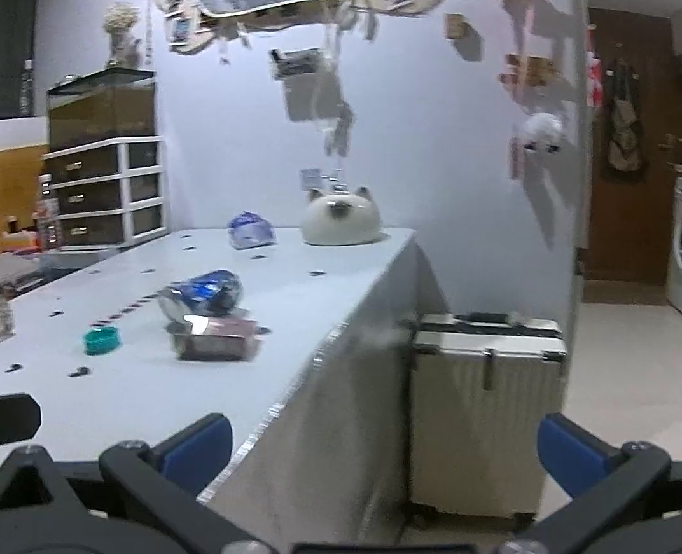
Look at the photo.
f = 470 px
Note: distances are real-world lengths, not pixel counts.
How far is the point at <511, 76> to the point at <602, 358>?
60.9 in.
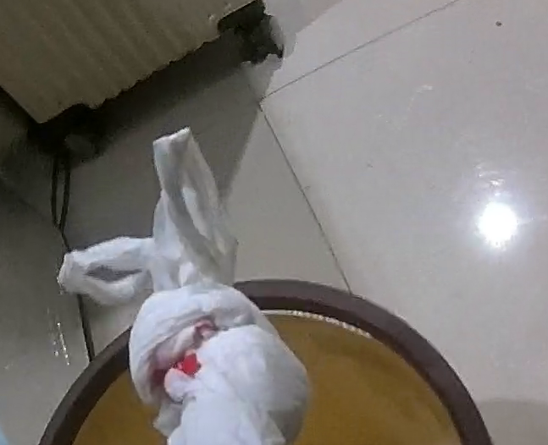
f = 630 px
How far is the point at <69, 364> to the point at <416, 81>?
19.4 in.
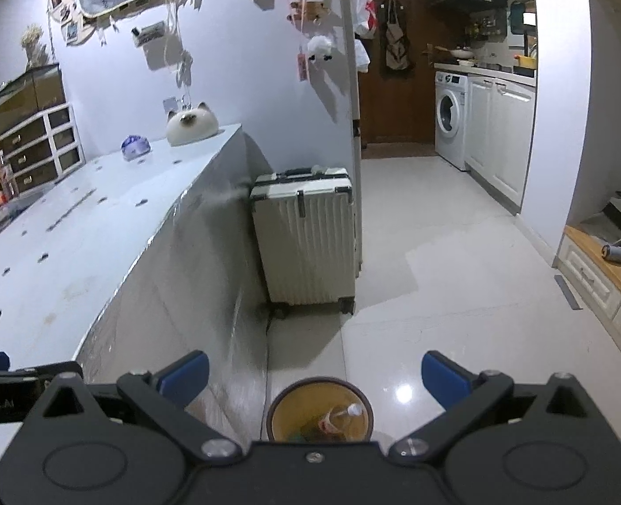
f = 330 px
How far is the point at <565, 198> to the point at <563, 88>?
21.9 in.
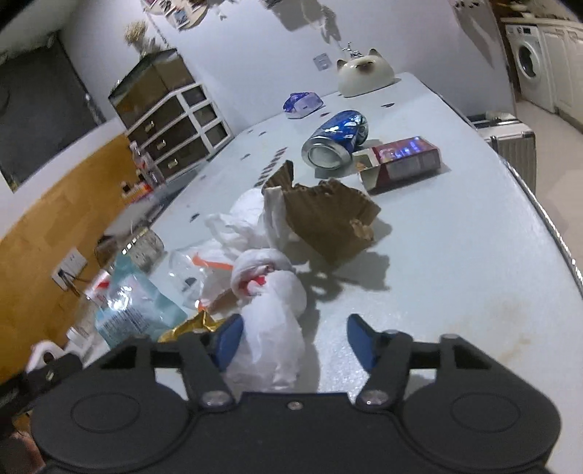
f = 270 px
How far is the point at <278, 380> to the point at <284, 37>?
40.4 in.
